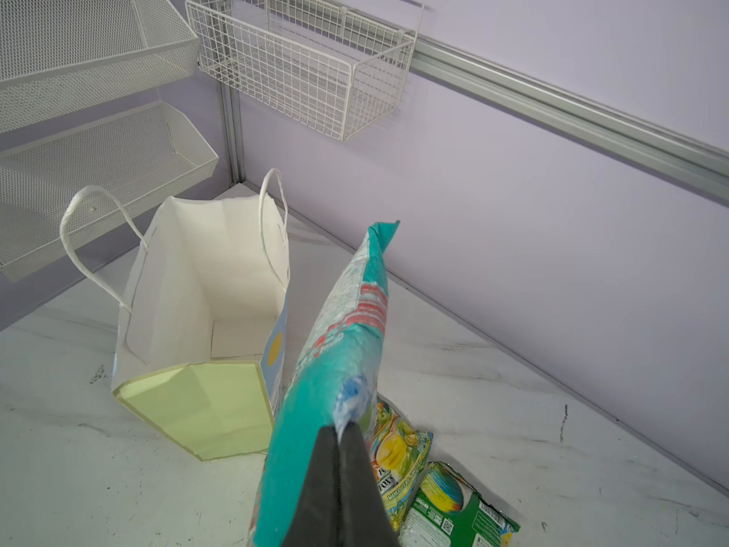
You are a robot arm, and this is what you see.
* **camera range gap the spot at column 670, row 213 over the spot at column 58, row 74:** 12.1 centimeters.
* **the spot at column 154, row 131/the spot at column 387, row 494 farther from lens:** The spot at column 154, row 131.
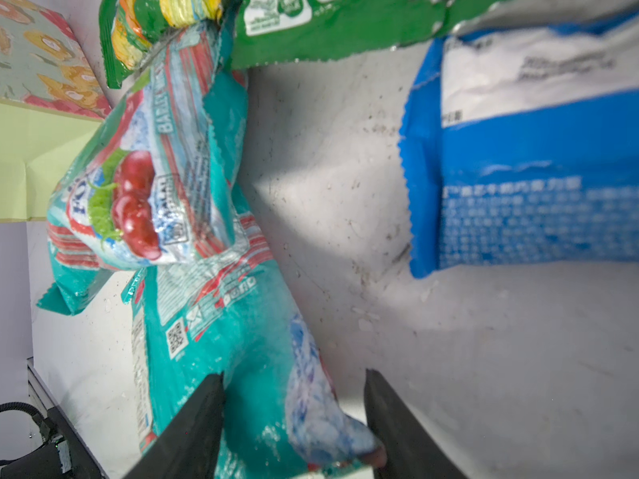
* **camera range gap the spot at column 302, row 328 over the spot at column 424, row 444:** 2.6 centimeters.
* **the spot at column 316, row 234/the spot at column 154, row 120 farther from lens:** The spot at column 316, row 234.
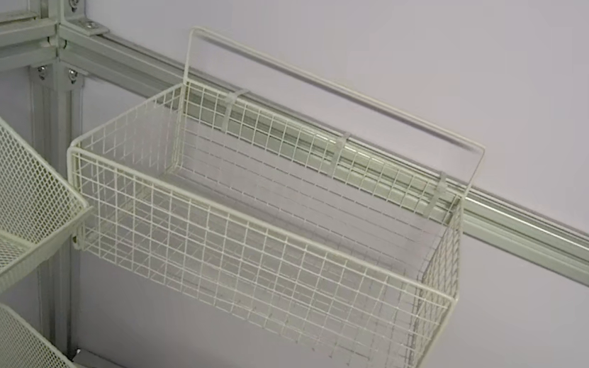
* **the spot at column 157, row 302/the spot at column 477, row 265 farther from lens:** The spot at column 157, row 302.
